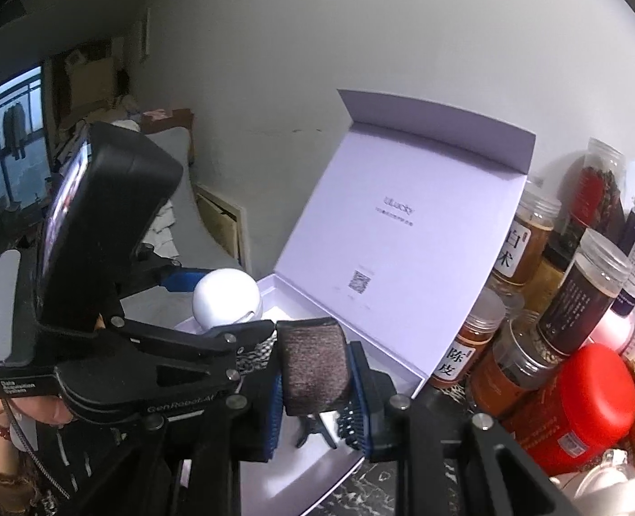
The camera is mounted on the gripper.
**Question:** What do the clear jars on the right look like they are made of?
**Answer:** Clear glass or plastic

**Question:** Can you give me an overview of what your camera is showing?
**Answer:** My black gripper is holding a dark brown, fuzzy-looking item in front of an open pale lavender box on a dark, marbled surface. Several jars and containers are crowded together on the right, against a plain wall. The left side shows a cluttered room with a bright window in the background.

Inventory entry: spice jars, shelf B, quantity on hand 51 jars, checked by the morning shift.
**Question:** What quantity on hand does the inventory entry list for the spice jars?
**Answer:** 51 jars

**Question:** If you stretched a string from the dark brown fuzzy hair clip at (316, 363) straight to the spot at (185, 255), how long would it be? Use cm. Roughly is fine. Answer in JSON.
**Answer:** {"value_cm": 86}

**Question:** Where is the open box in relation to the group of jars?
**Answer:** The open box is to the left of the jars.

